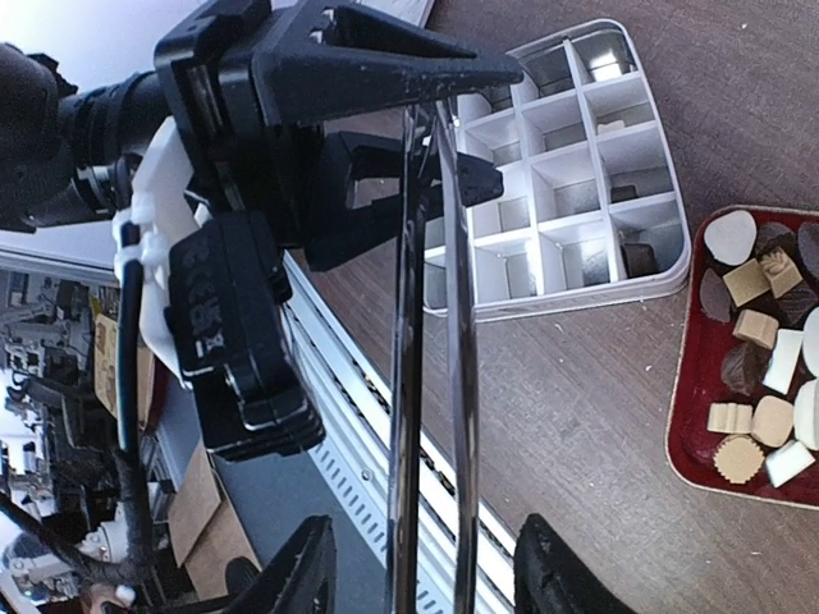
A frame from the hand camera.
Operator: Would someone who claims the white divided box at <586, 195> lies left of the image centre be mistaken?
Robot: Yes
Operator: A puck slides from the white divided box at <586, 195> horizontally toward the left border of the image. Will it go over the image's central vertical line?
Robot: Yes
